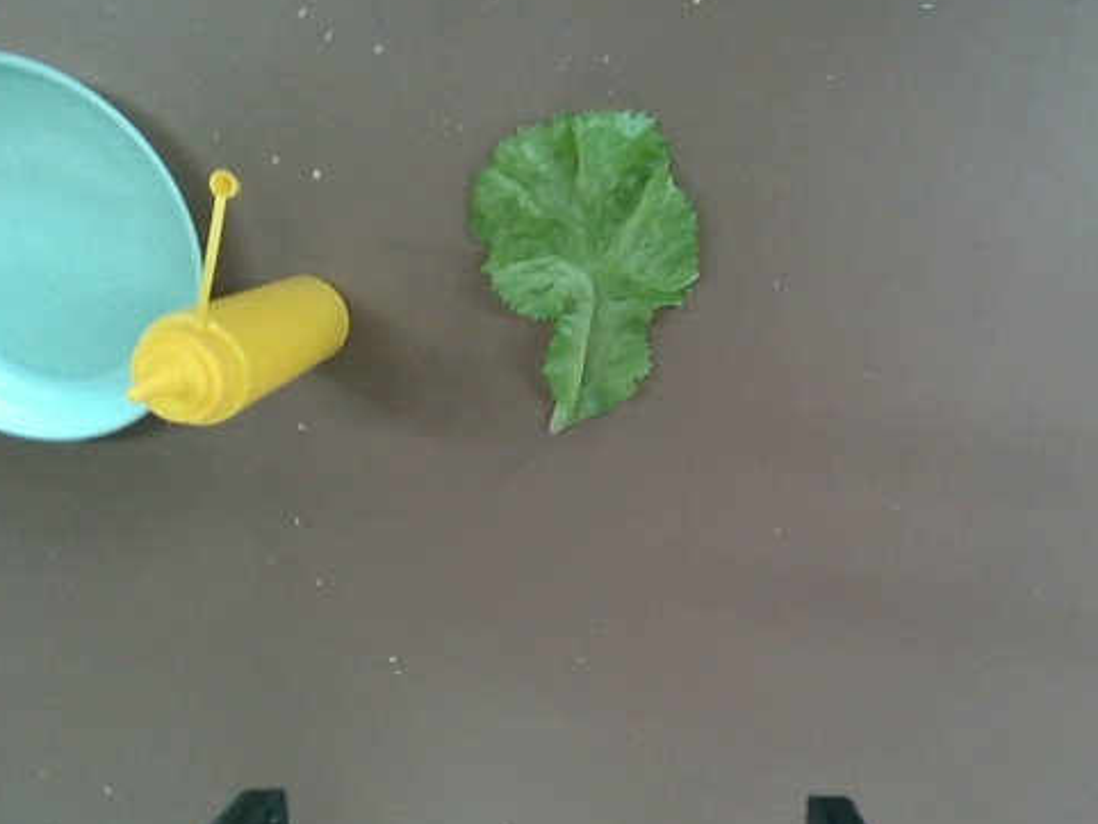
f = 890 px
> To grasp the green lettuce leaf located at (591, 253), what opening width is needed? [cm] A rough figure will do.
For the green lettuce leaf located at (591, 253), the width is 11 cm.
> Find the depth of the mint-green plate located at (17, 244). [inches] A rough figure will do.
The mint-green plate located at (17, 244) sits 19 in from the camera.
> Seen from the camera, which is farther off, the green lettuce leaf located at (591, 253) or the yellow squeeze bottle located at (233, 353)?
Between the green lettuce leaf located at (591, 253) and the yellow squeeze bottle located at (233, 353), the object deeper in the scene is the green lettuce leaf.
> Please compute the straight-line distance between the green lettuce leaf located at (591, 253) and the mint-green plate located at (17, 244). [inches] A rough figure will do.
The distance separating the green lettuce leaf located at (591, 253) and the mint-green plate located at (17, 244) is roughly 12 in.
